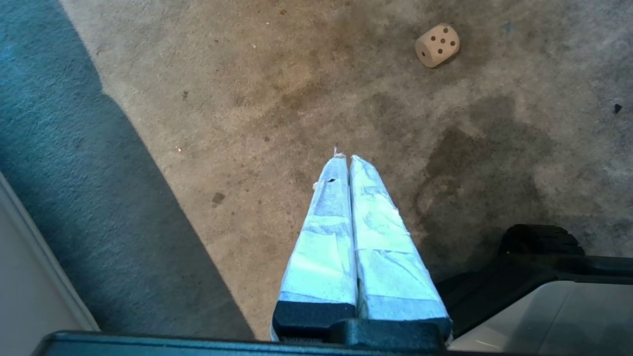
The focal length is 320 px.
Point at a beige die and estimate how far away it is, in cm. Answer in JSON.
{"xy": [437, 44], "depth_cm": 48.4}
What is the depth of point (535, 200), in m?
0.56
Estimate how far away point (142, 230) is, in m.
0.60
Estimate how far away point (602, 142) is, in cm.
54.7
